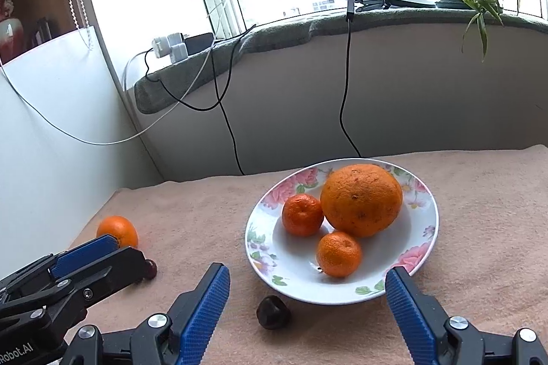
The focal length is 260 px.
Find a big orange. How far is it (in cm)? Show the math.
Position in the image: (362, 197)
Endpoints: (324, 184), (398, 214)
Size in pixels = sqrt((398 - 324)^2 + (214 - 184)^2) = 80 px
Physical size ≈ 7.0 cm
Depth = focal length * physical size / size in pixels = 260 * 7.0 / 80 = 22.8 cm
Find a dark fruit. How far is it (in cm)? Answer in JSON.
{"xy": [274, 315], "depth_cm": 18.8}
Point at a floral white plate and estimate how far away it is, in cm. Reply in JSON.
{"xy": [283, 259], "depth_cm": 23.3}
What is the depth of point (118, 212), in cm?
41.4
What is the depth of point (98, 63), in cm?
40.0
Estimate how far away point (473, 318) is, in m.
0.156
